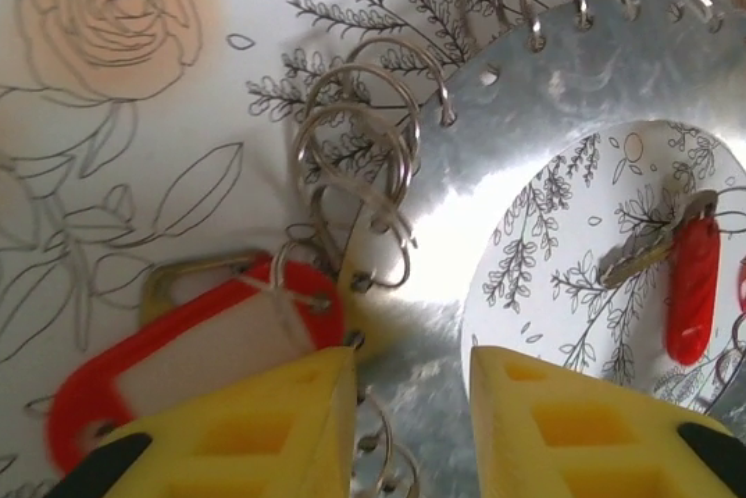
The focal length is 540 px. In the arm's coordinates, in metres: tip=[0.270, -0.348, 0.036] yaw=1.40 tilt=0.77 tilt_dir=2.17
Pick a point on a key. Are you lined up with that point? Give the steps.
Key: pixel (702, 202)
Spot straight below the gripper: (370, 351)
Gap right in the picture: about 0.131 m
Gap up in the picture: about 0.028 m
Picture right, in the arm's axes = (cos(yaw), sin(yaw)) = (cos(1.40), sin(1.40)) = (0.170, 0.985)
Picture up, in the arm's axes = (-sin(yaw), cos(yaw)) = (-0.985, 0.170)
Move = gap right * picture right + gap up * picture up = 0.131 * (0.170, 0.985) + 0.028 * (-0.985, 0.170) = (-0.005, 0.134) m
Target = tip + move = (0.270, -0.348) + (-0.005, 0.134) = (0.265, -0.214) m
Distance to move = sqrt((-0.005)^2 + 0.134^2) = 0.134 m
Lined up (within 0.02 m)? 0.134 >= 0.02, so no
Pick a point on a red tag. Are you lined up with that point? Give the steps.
Red tag: pixel (696, 244)
Spot straight below the gripper: (370, 351)
Gap right in the picture: about 0.122 m
Gap up in the picture: about 0.014 m
Picture right, in the arm's axes = (cos(yaw), sin(yaw)) = (cos(1.40), sin(1.40)) = (0.170, 0.985)
Picture up, in the arm's axes = (-sin(yaw), cos(yaw)) = (-0.985, 0.170)
Move = gap right * picture right + gap up * picture up = 0.122 * (0.170, 0.985) + 0.014 * (-0.985, 0.170) = (0.007, 0.123) m
Target = tip + move = (0.270, -0.348) + (0.007, 0.123) = (0.277, -0.225) m
Distance to move = sqrt(0.007^2 + 0.123^2) = 0.123 m
Lined up (within 0.02 m)? 0.123 >= 0.02, so no
